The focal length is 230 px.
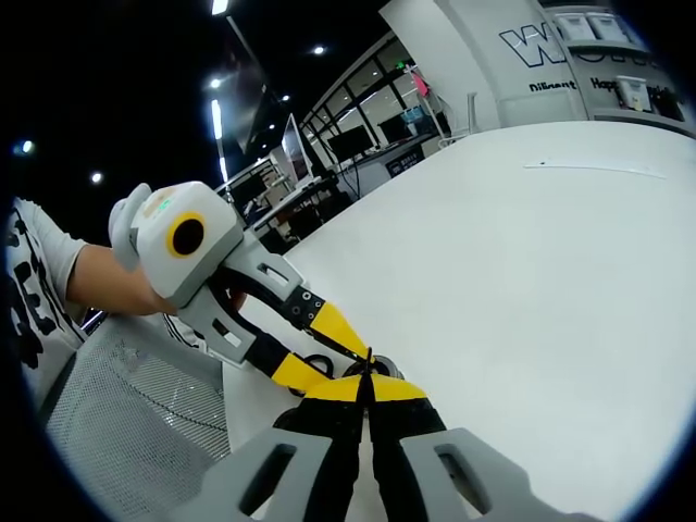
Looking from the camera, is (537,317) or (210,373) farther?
(210,373)

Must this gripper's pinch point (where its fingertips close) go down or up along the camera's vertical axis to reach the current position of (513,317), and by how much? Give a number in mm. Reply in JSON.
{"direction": "up", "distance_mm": 28}

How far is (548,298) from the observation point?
0.402 feet

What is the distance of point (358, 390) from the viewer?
0.09 metres

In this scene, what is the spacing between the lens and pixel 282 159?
4.40m

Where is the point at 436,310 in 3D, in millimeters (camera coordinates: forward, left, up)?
(178, -63, -34)

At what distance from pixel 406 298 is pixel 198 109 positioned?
3540 millimetres

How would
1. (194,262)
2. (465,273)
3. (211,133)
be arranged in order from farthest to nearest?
1. (211,133)
2. (465,273)
3. (194,262)

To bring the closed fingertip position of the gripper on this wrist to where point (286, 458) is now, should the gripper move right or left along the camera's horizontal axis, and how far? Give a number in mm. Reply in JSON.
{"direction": "left", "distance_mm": 25}

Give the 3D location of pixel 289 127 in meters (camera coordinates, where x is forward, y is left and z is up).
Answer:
(0.667, 0.240, 0.487)

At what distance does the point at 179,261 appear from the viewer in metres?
0.11

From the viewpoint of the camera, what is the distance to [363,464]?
0.324 feet

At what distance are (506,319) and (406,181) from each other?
21.17 inches

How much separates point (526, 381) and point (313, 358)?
0.570ft

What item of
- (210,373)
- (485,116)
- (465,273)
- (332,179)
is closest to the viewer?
(465,273)

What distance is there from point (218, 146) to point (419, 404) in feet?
14.06

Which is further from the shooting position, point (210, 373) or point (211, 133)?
point (211, 133)

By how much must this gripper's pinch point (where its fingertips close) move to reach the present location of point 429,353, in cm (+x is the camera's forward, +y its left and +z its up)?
(2.3, -4.5, 0.2)

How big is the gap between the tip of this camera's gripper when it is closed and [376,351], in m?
0.05

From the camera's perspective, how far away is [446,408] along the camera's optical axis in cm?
10.8

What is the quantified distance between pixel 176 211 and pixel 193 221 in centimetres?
1.3

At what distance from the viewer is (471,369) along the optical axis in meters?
0.12

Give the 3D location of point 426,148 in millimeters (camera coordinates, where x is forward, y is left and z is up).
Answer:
(2031, -683, 1206)

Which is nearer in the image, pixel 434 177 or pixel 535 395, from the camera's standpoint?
pixel 535 395

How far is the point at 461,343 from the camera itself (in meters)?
0.14

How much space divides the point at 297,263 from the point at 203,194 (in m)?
0.36

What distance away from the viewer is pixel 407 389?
88mm
